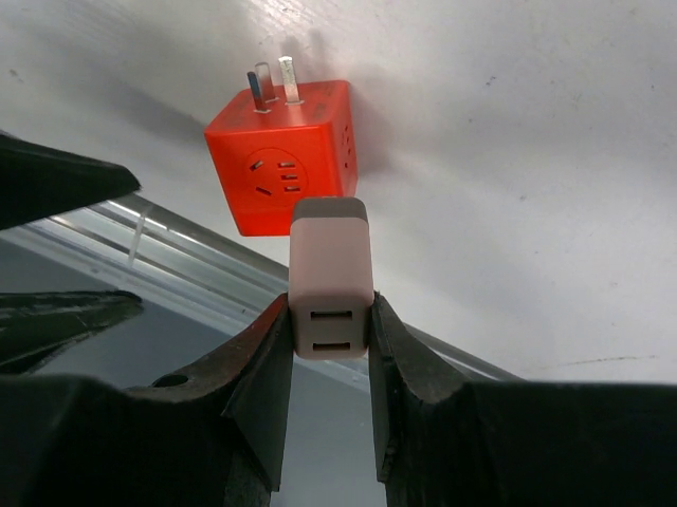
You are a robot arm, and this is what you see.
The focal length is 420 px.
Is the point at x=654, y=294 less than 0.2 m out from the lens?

Nope

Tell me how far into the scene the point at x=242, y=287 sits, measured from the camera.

Looks like 33.0 cm.

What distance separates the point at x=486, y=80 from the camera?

It's 20.8 cm away.

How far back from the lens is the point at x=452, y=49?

20.1 cm from the camera.

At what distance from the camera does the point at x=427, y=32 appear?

I'd say 19.7 cm.

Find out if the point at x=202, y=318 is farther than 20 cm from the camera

Yep

